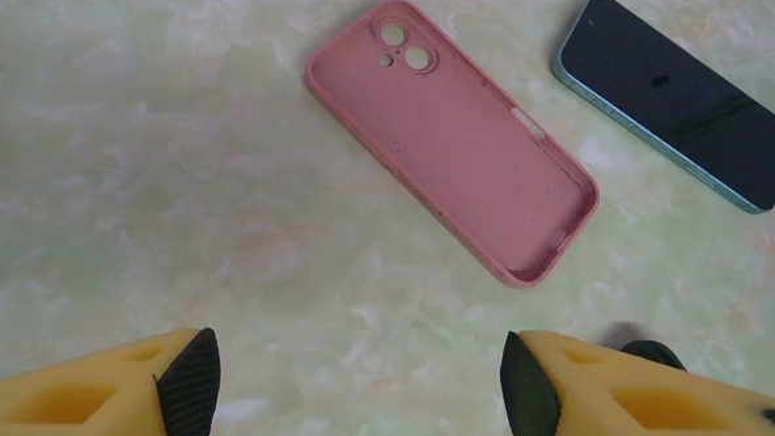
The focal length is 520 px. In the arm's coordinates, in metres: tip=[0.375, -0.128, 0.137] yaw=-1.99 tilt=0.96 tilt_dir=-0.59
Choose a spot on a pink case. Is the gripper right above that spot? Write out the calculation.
Pink case: pixel (454, 156)
Where the gripper would land: (286, 361)
Offset right in the image ~ 0.074 m
Offset up in the image ~ 0.097 m
Image right, in the arm's axes = (cos(yaw), sin(yaw)) = (cos(-1.99), sin(-1.99)) = (-0.407, -0.913)
Image up, in the arm's axes = (-sin(yaw), cos(yaw)) = (0.913, -0.407)
Move = offset right * image right + offset up * image up = 0.074 * (-0.407, -0.913) + 0.097 * (0.913, -0.407) = (0.058, -0.107) m
Target = tip + move = (0.375, -0.128) + (0.058, -0.107) = (0.433, -0.235) m
Length of the move = sqrt(0.058**2 + (-0.107)**2) = 0.122 m
Lined up (within 0.02 m)? 0.122 >= 0.02, so no
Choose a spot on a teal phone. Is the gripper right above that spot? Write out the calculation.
Teal phone: pixel (670, 104)
Where the gripper would land: (286, 361)
Offset right in the image ~ 0.206 m
Offset up in the image ~ 0.143 m
Image right, in the arm's axes = (cos(yaw), sin(yaw)) = (cos(-1.99), sin(-1.99)) = (-0.407, -0.913)
Image up, in the arm's axes = (-sin(yaw), cos(yaw)) = (0.913, -0.407)
Move = offset right * image right + offset up * image up = 0.206 * (-0.407, -0.913) + 0.143 * (0.913, -0.407) = (0.047, -0.246) m
Target = tip + move = (0.375, -0.128) + (0.047, -0.246) = (0.422, -0.374) m
Length of the move = sqrt(0.047**2 + (-0.246)**2) = 0.250 m
Lined up (within 0.02 m)? 0.250 >= 0.02, so no
